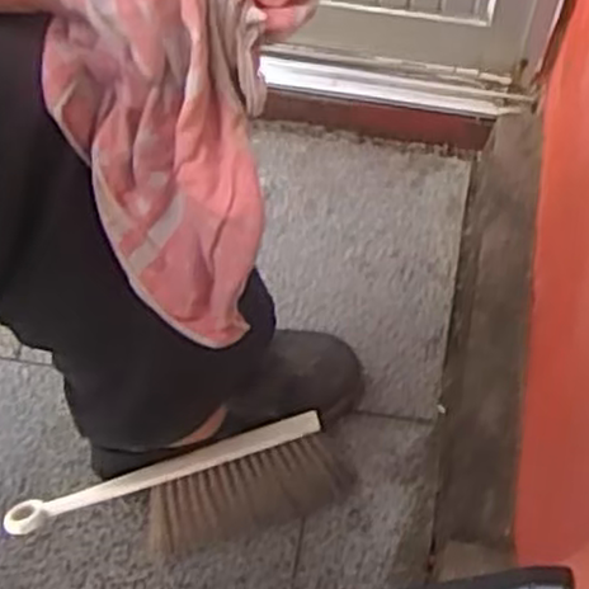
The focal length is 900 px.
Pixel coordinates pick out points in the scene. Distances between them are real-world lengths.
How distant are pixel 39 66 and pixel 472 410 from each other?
478 millimetres

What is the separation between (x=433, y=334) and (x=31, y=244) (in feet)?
1.49

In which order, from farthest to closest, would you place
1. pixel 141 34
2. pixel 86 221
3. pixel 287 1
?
pixel 86 221
pixel 287 1
pixel 141 34

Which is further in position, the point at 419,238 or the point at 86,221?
the point at 419,238

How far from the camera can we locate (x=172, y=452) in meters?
0.79

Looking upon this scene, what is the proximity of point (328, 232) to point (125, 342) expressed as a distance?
0.36m

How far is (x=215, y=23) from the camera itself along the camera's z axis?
425mm

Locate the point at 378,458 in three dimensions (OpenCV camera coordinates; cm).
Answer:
(8.0, 15.4, 83.2)

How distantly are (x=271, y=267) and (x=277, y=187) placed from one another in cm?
9.1

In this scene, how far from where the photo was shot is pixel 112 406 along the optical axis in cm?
69.9

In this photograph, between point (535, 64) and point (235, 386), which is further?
point (535, 64)

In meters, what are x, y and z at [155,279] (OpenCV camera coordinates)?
(-0.077, -0.008, 0.516)

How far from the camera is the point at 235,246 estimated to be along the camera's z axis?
44.7 centimetres

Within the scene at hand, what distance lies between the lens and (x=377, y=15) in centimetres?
88.8

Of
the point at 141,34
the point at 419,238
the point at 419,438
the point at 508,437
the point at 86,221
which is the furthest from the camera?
the point at 419,238

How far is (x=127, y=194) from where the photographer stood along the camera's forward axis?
0.50m

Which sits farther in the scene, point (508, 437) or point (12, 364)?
point (12, 364)

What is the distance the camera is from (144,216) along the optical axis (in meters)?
0.50

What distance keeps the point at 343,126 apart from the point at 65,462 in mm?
451

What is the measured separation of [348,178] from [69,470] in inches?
16.08

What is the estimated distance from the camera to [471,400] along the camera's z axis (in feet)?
2.58

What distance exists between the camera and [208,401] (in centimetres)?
73.9

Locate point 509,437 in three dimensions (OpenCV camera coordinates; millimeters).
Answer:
(185, 123, 754)
